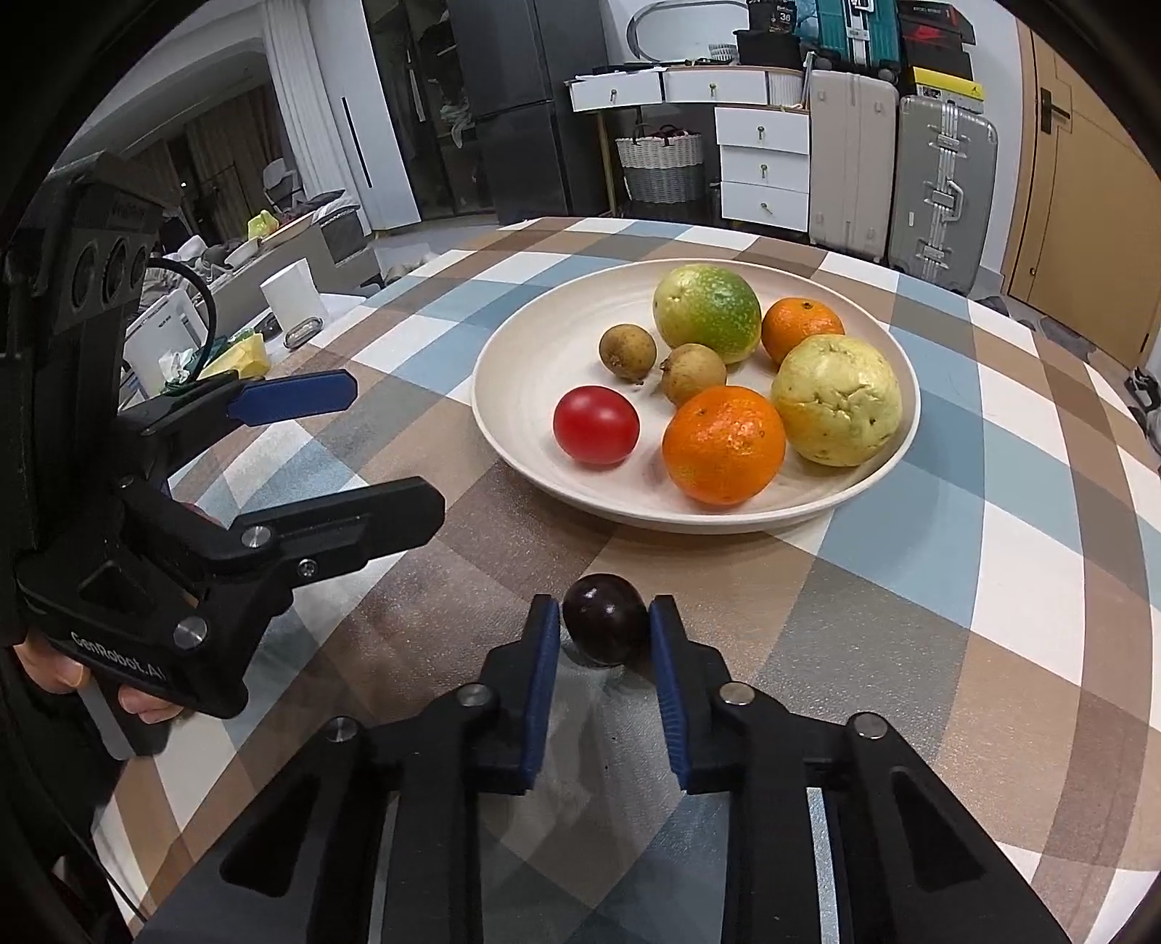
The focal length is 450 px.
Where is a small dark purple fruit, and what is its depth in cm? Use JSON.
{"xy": [606, 617], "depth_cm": 11.4}
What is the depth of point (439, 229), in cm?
244.7
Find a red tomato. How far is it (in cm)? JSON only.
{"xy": [594, 421], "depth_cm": 15.3}
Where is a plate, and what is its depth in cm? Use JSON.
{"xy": [542, 352], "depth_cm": 22.4}
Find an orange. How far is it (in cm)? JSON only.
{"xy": [723, 447], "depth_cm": 12.9}
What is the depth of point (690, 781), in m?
0.065
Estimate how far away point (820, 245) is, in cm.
128.6
